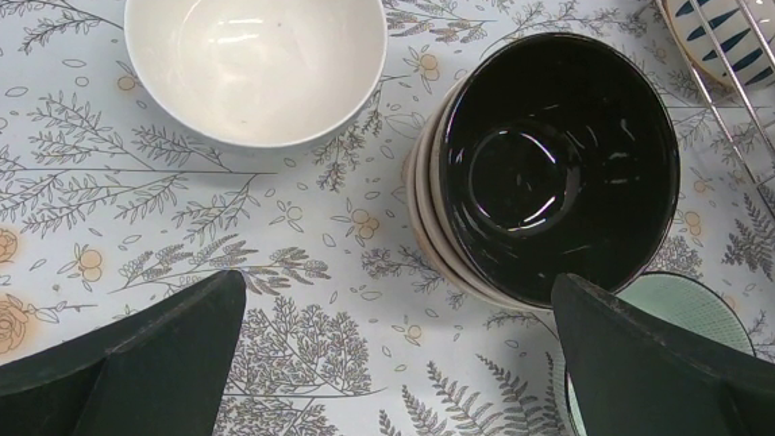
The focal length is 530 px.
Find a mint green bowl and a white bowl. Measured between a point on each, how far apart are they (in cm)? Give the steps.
Mint green bowl: at (681, 301), depth: about 28.3 cm
White bowl: at (255, 22), depth: about 28.4 cm
Offset across the image: about 27.4 cm
Depth offset = 28.4 - 28.3 = 0.1 cm
Distance = sqrt(offset across the image^2 + depth offset^2) = sqrt(27.4^2 + 0.1^2) = 27.4 cm
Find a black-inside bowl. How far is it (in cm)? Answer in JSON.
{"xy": [562, 157], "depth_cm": 25.8}
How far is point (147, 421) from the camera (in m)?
0.096
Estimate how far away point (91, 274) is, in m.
0.269
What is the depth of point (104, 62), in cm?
28.8
